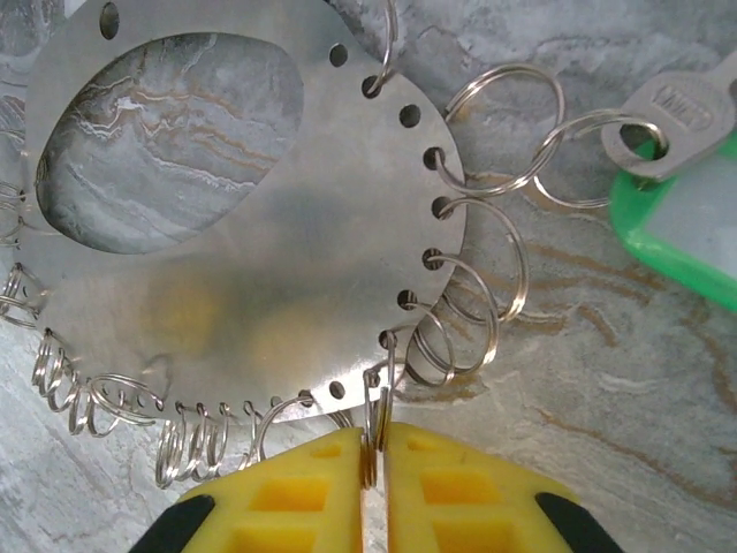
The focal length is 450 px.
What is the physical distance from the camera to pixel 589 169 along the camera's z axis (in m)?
0.073

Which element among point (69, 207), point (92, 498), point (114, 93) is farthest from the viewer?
point (92, 498)

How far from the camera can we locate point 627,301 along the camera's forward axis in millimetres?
74

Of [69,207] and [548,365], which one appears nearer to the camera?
[548,365]

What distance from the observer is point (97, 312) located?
0.472 ft

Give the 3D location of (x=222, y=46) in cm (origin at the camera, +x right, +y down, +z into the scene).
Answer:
(-3.5, -5.5, 10.7)

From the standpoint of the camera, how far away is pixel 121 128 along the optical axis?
13.1 centimetres

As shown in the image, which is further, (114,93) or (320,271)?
(114,93)

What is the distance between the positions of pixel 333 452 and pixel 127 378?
0.312 feet

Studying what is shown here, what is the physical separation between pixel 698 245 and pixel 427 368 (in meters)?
0.052

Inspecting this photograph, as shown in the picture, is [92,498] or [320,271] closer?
[320,271]

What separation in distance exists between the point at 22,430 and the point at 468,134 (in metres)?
0.233

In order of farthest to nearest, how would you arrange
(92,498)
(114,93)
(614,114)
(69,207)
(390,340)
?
1. (92,498)
2. (69,207)
3. (114,93)
4. (390,340)
5. (614,114)

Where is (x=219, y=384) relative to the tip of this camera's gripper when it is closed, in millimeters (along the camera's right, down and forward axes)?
(-42, -6, 30)

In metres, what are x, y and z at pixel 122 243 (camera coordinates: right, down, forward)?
(-0.078, -0.010, 0.140)

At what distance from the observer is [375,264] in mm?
93

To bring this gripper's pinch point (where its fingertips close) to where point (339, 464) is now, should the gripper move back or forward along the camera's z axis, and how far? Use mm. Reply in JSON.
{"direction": "back", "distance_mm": 20}

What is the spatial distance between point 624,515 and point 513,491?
0.031 m

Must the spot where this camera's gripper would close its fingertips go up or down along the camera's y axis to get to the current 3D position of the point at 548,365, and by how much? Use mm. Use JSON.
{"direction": "up", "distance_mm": 19}

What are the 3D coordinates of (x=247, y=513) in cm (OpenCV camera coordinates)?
(-1.7, 3.2, 6.1)

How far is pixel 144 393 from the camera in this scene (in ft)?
0.460

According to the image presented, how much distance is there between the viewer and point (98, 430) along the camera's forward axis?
16.8 cm

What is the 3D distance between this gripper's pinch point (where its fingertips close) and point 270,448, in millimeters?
43

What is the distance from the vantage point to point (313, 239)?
0.328 ft

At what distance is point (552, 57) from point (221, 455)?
0.129 meters

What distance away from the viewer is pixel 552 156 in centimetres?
7.6
